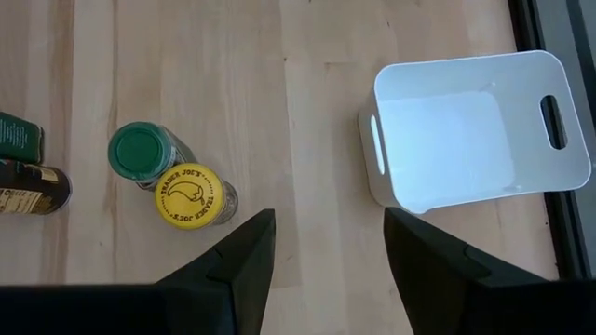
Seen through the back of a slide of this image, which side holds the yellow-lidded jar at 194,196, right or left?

right

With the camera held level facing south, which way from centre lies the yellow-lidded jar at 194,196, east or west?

east

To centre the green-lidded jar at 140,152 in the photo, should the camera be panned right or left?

left

